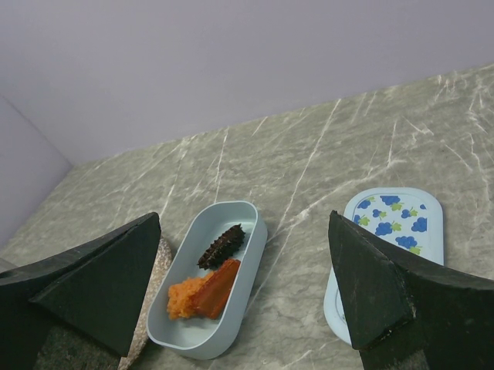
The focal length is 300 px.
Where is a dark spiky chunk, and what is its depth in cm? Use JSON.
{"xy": [227, 244], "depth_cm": 38.4}
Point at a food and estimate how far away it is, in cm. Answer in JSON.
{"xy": [210, 300], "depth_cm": 32.9}
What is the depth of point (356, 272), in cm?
10.7
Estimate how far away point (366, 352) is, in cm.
9.9
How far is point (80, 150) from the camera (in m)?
0.859
